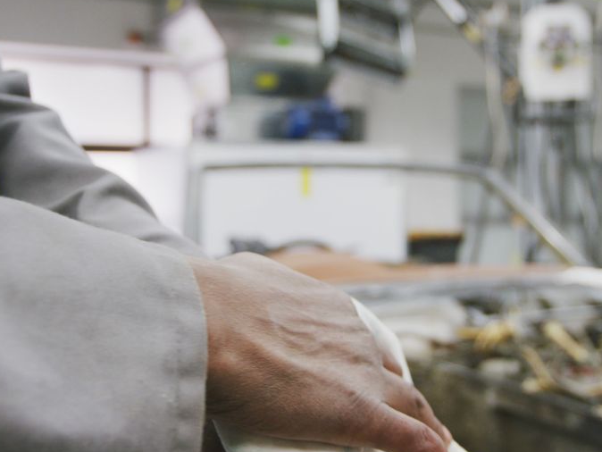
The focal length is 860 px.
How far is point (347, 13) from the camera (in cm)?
318.8
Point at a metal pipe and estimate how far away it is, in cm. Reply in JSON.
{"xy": [459, 172], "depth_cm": 232.1}
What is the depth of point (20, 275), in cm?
57.2
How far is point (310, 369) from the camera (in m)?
0.668
